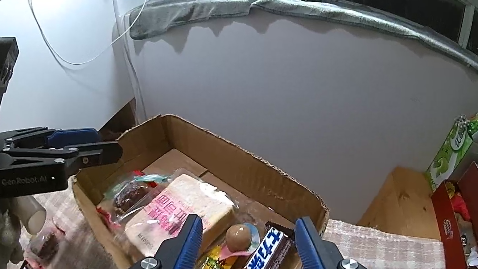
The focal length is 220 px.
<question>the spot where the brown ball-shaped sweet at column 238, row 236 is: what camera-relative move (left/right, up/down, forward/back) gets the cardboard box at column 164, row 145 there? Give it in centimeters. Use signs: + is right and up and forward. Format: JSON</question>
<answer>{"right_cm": 12, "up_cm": -10, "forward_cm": -11}</answer>
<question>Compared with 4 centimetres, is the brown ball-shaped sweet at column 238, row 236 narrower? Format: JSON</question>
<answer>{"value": true}</answer>
